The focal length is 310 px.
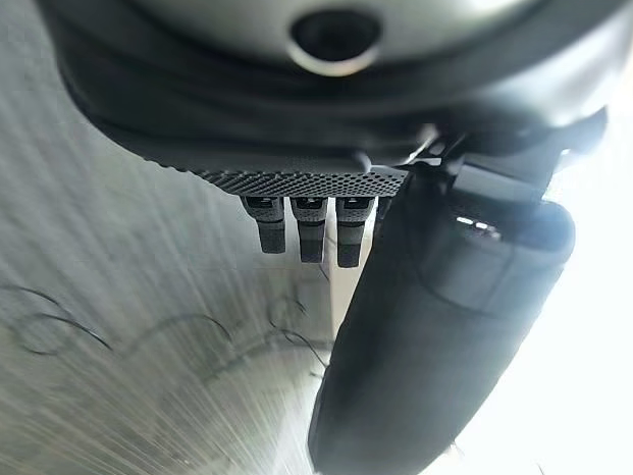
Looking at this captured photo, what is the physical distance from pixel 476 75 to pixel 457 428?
7.9 cm

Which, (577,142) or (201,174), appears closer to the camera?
(577,142)

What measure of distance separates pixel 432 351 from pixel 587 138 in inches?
1.93

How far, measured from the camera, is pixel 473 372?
2.63 inches

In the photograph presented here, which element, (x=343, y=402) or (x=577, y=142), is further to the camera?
(x=343, y=402)

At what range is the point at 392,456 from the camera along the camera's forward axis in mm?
79

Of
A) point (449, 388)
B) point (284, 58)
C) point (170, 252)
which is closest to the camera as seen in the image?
point (284, 58)

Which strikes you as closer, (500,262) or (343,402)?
(500,262)

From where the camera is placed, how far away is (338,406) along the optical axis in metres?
0.080

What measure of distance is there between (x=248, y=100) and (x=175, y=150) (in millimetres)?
18

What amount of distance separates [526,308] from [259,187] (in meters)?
0.079

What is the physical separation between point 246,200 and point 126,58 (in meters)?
0.083

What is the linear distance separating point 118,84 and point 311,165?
0.033 meters

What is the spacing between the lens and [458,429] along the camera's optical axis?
7.5 cm

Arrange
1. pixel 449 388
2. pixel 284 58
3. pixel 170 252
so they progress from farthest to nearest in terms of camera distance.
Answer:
pixel 170 252 > pixel 449 388 > pixel 284 58

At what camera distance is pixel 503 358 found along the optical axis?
0.066 meters

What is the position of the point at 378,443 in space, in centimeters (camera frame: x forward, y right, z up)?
(7.8, 1.6, -5.4)

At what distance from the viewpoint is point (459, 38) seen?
4.5 cm

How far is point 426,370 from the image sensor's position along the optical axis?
2.65 inches

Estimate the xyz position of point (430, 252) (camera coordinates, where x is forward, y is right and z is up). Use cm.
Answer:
(5.8, 2.2, -0.3)

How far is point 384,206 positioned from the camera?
165 mm

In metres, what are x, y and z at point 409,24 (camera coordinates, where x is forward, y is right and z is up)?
(0.044, 0.013, 0.030)

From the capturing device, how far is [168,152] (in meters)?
0.061
